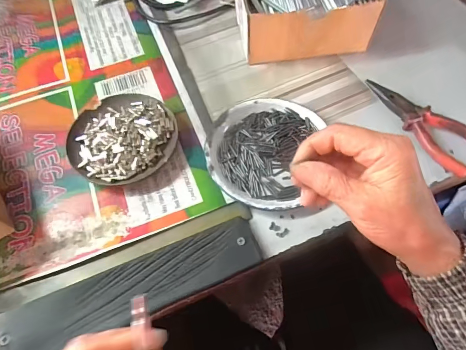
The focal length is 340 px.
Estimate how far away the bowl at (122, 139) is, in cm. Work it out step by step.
Edges: (66, 139), (177, 139)
Physical span ≈ 12.0 cm
Span in pixels = 177 - 66 = 111 px
Depth = focal length * physical span / span in pixels = 340 * 12.0 / 111 = 36.8 cm
